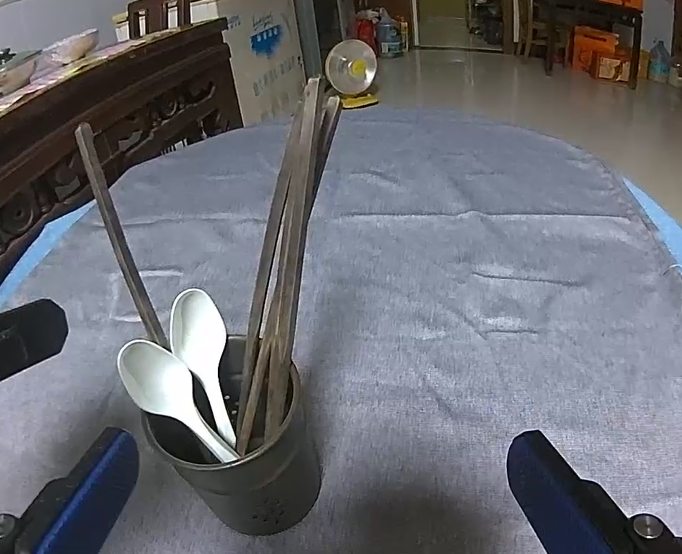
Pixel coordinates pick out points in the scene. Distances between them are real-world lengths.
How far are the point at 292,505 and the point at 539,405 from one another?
0.622ft

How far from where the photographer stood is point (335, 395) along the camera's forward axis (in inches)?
12.86

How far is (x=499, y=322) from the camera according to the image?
369mm

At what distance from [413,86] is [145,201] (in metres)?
3.231

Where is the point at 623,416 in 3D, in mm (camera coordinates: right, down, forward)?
(213, 100, 271)

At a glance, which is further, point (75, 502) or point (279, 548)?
point (279, 548)

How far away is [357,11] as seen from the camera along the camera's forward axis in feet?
13.966

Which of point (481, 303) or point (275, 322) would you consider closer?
point (275, 322)

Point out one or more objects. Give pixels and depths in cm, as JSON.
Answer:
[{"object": "dark grey utensil holder", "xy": [250, 479], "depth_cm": 18.8}, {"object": "carved dark wood sideboard", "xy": [22, 182], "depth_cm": 55.5}, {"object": "grey-blue cloth", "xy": [457, 298], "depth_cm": 40.2}]

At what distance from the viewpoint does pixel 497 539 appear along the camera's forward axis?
222mm

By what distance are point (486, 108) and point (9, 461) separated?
3.274 metres

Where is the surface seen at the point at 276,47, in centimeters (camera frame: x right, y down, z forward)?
(-37.1, -139.2, 240.8)

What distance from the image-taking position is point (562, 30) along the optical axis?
12.700 feet

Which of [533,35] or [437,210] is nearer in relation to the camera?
[437,210]

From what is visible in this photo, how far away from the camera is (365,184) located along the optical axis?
0.596 metres

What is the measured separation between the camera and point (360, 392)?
0.327m

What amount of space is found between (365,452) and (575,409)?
0.522ft

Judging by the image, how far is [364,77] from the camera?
287.6 cm
